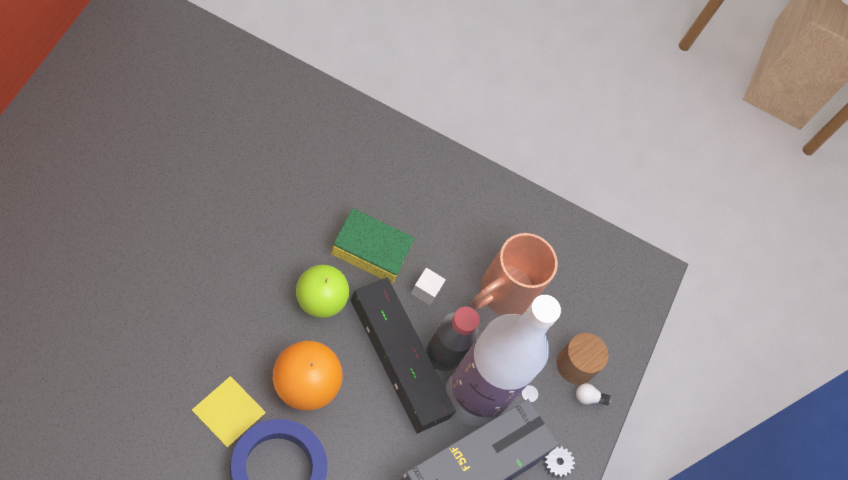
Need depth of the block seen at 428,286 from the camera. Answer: 1.51 meters.
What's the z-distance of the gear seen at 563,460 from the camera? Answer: 1.47 meters.
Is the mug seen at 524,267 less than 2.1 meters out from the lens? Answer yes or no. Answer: Yes.
